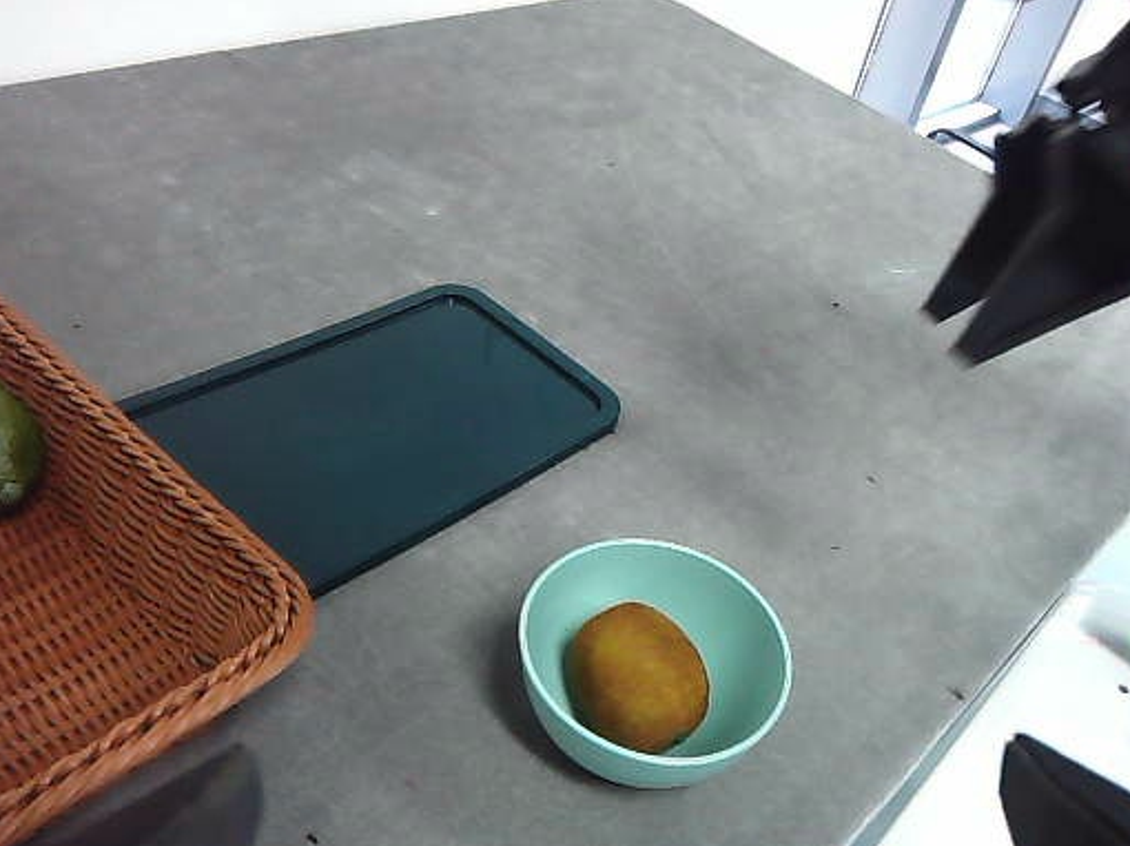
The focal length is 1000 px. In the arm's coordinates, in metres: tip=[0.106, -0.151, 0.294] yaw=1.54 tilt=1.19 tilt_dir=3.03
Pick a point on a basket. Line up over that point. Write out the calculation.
Basket: at (89, 636)
Going straight down, the gripper lands: below the picture
Offset right in the picture ≈ -0.187 m
Offset up in the picture ≈ 0.214 m
Picture right, in the arm's axes = (cos(yaw), sin(yaw)) = (cos(1.54), sin(1.54)) = (0.031, 1.000)
Picture up, in the arm's axes = (-sin(yaw), cos(yaw)) = (-1.000, 0.031)
Move = offset right · picture right + offset up · picture up = -0.187 · (0.031, 1.000) + 0.214 · (-1.000, 0.031) = (-0.220, -0.180) m
Target = tip + move = (0.106, -0.151) + (-0.220, -0.180) = (-0.114, -0.331) m
Distance to move = √((-0.220)² + (-0.180)²) = 0.284 m
Lined up before moving (within 0.02 m)? 0.284 ≥ 0.02, so no
